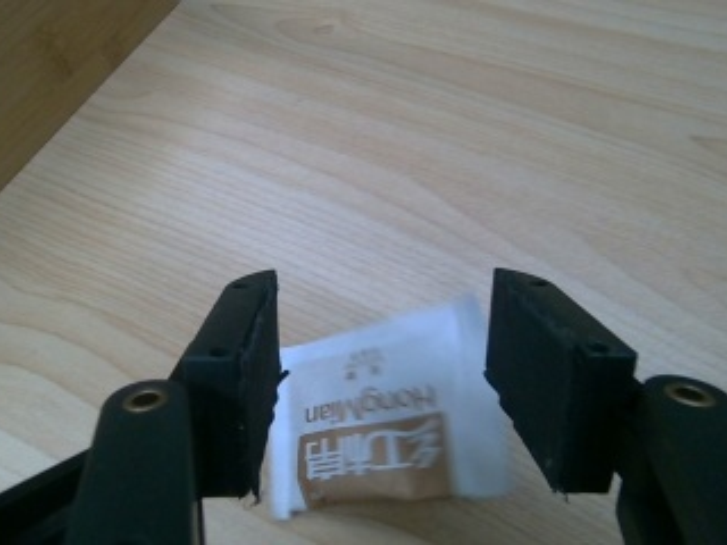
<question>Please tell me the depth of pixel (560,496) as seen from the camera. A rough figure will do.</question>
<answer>approximately 13 cm</answer>
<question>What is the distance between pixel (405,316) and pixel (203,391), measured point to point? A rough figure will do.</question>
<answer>approximately 10 cm</answer>
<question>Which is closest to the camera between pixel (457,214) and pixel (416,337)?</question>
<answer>pixel (416,337)</answer>
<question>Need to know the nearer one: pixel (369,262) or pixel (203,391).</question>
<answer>pixel (203,391)</answer>
